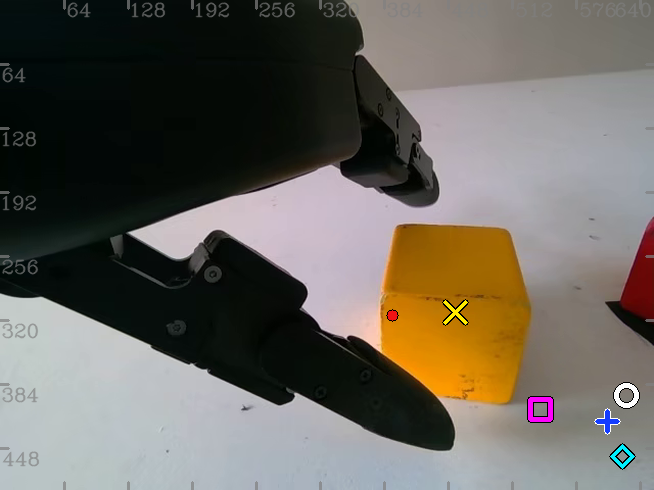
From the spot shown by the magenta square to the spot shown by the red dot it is eight centimetres.
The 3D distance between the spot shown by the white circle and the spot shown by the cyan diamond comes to three centimetres.
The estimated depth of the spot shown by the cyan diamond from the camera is fourteen centimetres.
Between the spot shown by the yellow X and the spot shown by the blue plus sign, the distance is eight centimetres.
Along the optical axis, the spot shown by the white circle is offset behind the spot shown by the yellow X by two centimetres.
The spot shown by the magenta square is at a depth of sixteen centimetres.
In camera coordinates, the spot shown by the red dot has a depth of fourteen centimetres.
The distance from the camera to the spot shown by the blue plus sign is fifteen centimetres.
